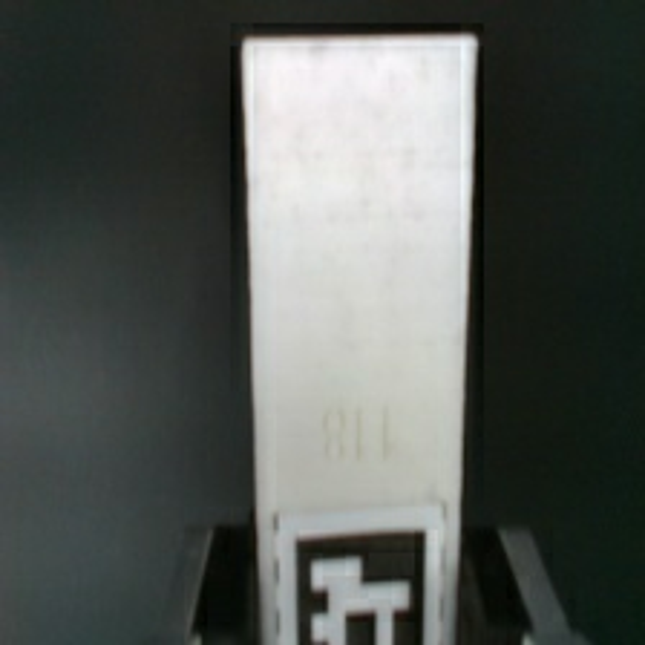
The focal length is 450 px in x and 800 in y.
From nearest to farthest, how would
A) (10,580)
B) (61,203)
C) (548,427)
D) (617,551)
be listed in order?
(61,203), (10,580), (548,427), (617,551)

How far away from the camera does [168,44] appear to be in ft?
0.29

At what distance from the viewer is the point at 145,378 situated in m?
0.10

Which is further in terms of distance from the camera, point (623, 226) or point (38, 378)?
point (623, 226)

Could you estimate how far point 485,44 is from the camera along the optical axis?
0.10m

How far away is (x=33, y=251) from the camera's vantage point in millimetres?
92

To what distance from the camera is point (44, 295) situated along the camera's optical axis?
0.311 ft

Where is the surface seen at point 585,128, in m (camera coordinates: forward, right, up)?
(0.112, 0.064, 0.026)

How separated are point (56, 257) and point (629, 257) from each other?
143 mm

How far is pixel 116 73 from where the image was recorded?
8.7 cm

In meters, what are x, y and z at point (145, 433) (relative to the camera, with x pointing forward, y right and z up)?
(0.108, -0.043, -0.015)

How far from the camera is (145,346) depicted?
0.10 meters

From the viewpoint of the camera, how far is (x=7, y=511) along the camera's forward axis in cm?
10.6

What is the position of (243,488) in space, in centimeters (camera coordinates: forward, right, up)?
(11.8, -2.2, -2.5)

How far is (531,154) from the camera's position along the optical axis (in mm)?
111

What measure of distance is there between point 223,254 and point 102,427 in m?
0.04

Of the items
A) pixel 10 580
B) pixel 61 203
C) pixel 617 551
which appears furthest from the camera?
pixel 617 551

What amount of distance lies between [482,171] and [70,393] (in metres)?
0.10

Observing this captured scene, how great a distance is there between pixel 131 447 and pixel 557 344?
0.373 feet

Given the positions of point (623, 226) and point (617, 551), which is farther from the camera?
point (617, 551)

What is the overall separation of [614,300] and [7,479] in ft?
0.52

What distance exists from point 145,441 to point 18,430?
2.6 cm

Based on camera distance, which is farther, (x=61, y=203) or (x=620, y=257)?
(x=620, y=257)
